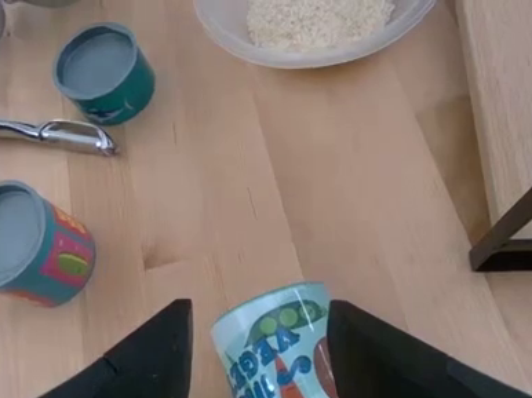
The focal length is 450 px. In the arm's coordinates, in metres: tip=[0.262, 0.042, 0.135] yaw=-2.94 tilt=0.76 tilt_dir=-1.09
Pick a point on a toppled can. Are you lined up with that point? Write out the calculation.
Toppled can: pixel (287, 390)
Going straight down, the gripper lands at: (301, 363)
Offset right in the image ~ -0.006 m
Offset up in the image ~ -0.011 m
Image right, in the arm's axes = (cos(yaw), sin(yaw)) = (cos(-2.94), sin(-2.94)) = (-0.980, -0.200)
Image up, in the arm's axes = (-sin(yaw), cos(yaw)) = (0.200, -0.980)
Move = offset right * image right + offset up * image up = -0.006 * (-0.980, -0.200) + (-0.011) * (0.200, -0.980) = (0.004, 0.012) m
New position = tip + move = (0.262, 0.042) + (0.004, 0.012) = (0.266, 0.054) m
Distance to move = sqrt(0.004**2 + 0.012**2) = 0.013 m
Lined up (within 0.02 m)? 0.013 < 0.02, so yes
